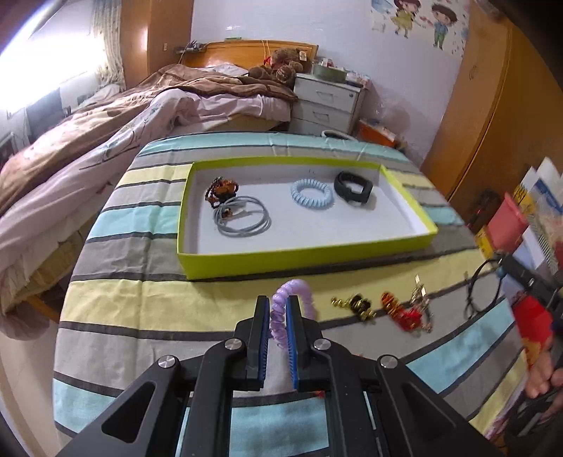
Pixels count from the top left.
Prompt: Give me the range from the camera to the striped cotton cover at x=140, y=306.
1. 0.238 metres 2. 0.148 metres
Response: 2. 0.148 metres

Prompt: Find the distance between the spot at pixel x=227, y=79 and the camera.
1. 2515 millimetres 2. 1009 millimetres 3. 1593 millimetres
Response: 2. 1009 millimetres

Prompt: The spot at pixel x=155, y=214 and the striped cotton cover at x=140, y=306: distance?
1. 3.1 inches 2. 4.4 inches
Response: 2. 4.4 inches

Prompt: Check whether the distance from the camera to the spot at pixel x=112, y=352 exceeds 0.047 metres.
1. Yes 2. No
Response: 1. Yes

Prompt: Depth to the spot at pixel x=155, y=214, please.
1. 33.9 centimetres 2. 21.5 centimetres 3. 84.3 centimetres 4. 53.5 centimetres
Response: 2. 21.5 centimetres

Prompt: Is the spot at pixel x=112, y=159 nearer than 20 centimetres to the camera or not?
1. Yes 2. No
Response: 2. No

